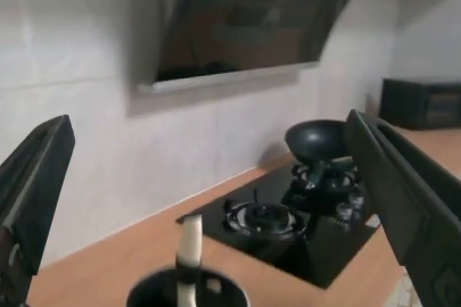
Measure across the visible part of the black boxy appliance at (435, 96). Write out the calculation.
Actual span ~ 24.4 cm
Edges: (435, 77), (435, 127)
Apparent span = 127 - 77 = 50 px
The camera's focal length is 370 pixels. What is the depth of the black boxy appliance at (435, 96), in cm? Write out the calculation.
Distance from the camera = focal length * actual span / apparent span = 370 * 24.4 / 50 = 180.6 cm
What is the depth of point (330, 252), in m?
0.892
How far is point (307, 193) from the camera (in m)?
1.125
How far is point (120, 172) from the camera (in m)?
0.962
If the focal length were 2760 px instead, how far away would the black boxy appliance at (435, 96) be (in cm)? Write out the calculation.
Distance from the camera = focal length * actual span / apparent span = 2760 * 24.4 / 50 = 1346.9 cm
